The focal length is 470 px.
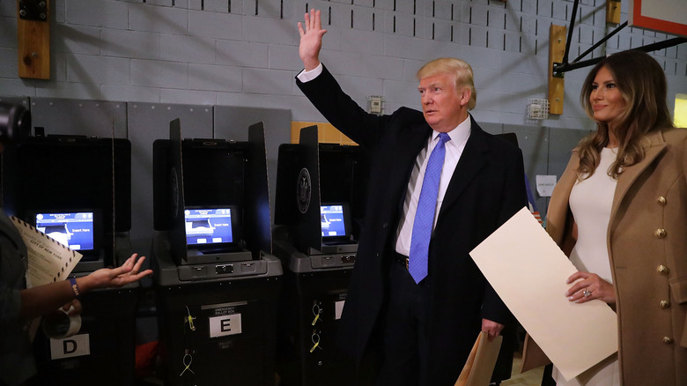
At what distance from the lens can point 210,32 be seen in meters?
3.30

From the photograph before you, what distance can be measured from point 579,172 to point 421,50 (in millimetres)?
2663

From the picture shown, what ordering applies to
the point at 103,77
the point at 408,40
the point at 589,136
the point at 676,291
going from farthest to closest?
the point at 408,40 → the point at 103,77 → the point at 589,136 → the point at 676,291

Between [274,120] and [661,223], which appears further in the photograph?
[274,120]

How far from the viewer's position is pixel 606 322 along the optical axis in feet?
4.81

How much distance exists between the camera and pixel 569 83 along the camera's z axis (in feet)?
15.4

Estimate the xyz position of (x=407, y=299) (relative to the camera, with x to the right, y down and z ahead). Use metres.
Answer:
(0.24, 0.40, 1.77)

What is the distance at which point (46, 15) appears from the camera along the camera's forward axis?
2.88 meters

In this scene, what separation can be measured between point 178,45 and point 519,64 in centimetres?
306

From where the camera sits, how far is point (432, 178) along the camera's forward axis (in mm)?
1790

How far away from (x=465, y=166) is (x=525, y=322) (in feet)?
1.94

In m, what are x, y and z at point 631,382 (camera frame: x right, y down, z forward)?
(0.86, 0.56, 1.41)

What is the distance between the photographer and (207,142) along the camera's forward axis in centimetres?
266

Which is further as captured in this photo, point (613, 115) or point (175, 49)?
point (175, 49)

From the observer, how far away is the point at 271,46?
349 cm

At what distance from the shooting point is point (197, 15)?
3254 millimetres

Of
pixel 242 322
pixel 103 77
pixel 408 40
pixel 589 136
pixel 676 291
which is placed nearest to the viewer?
pixel 676 291

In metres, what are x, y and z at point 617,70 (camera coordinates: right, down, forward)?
(0.88, -0.39, 1.50)

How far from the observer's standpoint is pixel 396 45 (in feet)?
12.8

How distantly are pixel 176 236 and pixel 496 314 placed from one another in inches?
65.9

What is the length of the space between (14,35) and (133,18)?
0.69 m

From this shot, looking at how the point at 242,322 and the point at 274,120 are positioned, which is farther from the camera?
the point at 274,120

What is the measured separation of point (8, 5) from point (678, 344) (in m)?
3.71
